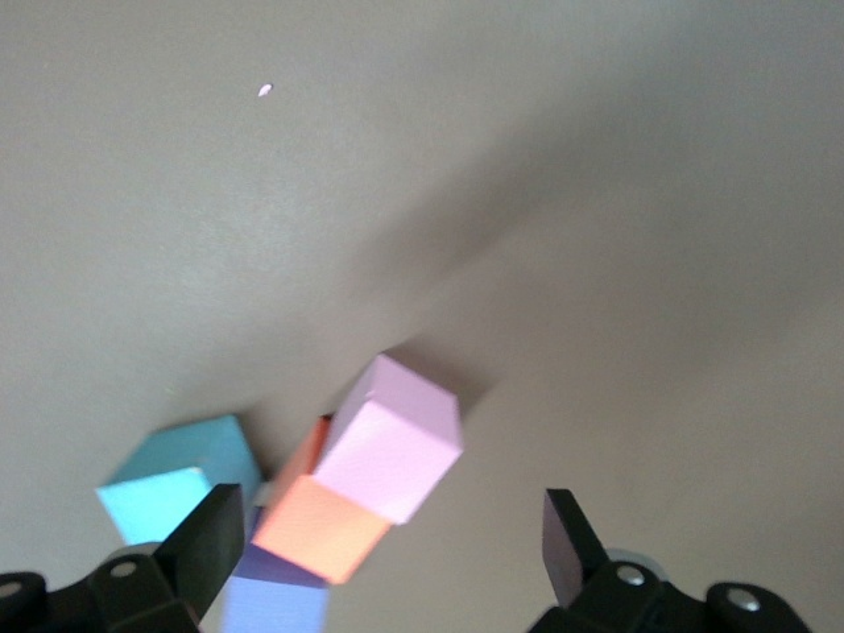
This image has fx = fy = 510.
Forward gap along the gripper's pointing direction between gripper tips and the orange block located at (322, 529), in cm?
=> 12.3cm.
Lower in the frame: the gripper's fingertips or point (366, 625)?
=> Point (366, 625).
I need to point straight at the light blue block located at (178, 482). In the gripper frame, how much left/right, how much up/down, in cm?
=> Left: 13.0cm / down: 3.9cm.
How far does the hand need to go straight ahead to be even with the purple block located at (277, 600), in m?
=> 0.139m.
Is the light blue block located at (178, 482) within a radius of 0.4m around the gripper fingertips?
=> Yes.
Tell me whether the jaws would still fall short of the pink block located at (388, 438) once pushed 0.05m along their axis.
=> Yes.
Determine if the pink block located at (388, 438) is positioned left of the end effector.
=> Yes.
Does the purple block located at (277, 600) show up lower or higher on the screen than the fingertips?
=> Lower.
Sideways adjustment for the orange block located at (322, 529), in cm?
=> Left: 5.0cm.
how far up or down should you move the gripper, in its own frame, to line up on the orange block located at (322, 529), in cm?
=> Down: 6.8cm.
